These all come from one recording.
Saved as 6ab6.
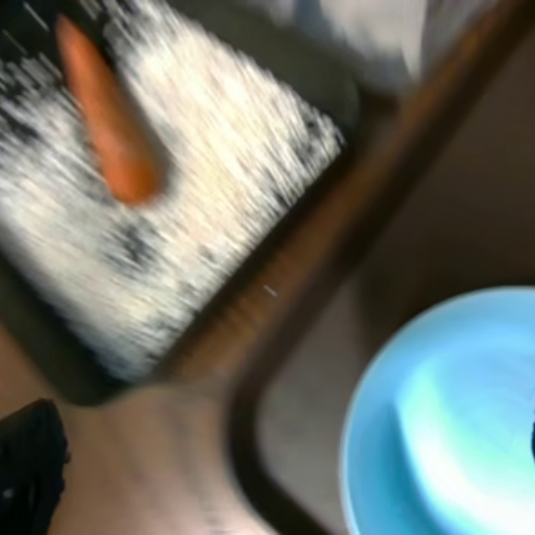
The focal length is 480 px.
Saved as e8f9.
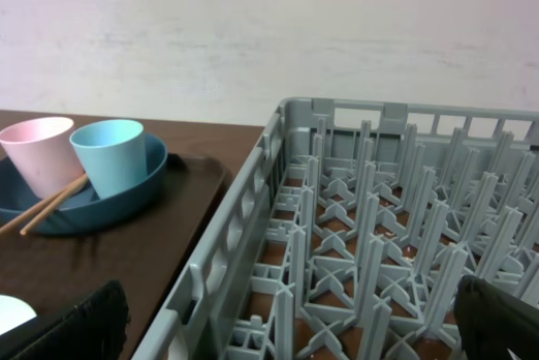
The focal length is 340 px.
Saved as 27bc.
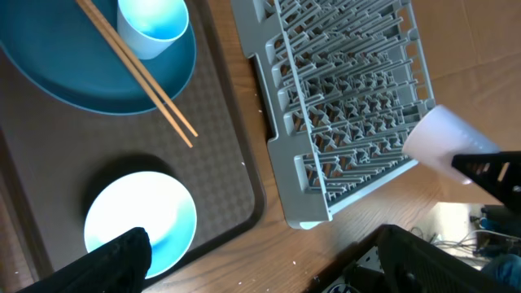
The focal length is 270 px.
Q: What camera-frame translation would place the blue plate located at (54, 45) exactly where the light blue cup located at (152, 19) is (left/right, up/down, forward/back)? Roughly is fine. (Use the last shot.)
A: right by 99 millimetres, up by 48 millimetres, forward by 38 millimetres
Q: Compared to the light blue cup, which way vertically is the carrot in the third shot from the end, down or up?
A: up
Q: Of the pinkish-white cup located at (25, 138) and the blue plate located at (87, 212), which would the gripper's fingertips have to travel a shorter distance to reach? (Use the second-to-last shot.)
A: the blue plate
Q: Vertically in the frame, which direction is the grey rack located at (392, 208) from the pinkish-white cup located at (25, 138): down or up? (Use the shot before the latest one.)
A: down
